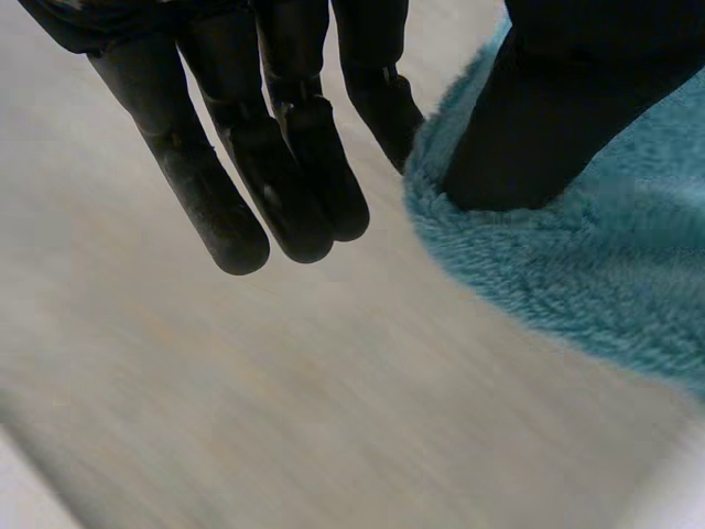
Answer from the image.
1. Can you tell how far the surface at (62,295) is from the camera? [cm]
59.8 cm
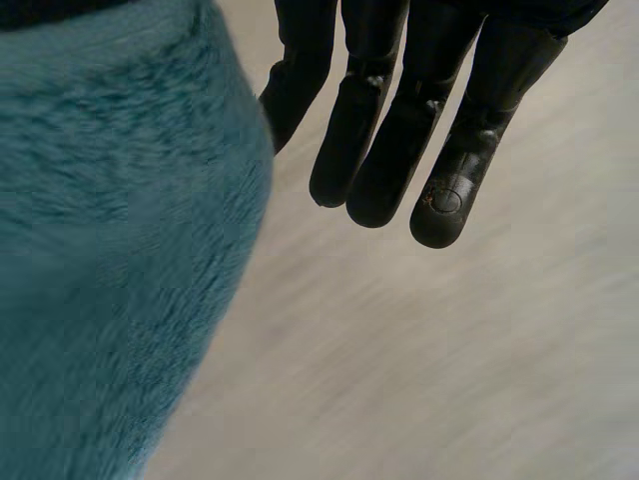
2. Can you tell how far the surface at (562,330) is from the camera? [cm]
56.8 cm
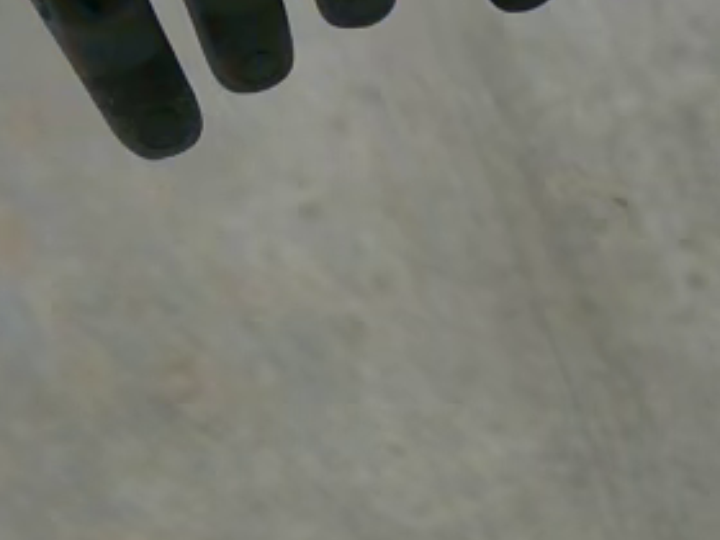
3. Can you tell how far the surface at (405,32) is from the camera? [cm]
71.9 cm
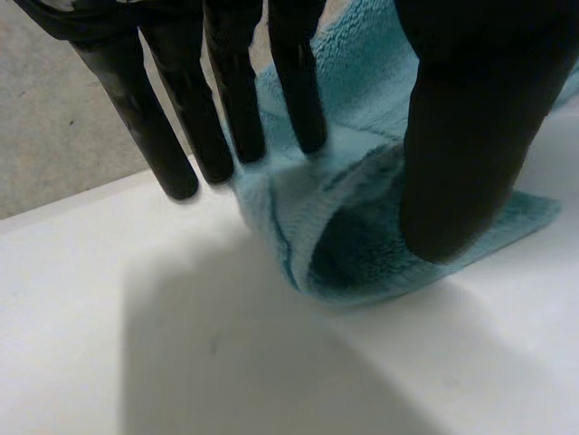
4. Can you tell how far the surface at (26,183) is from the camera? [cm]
50.7 cm
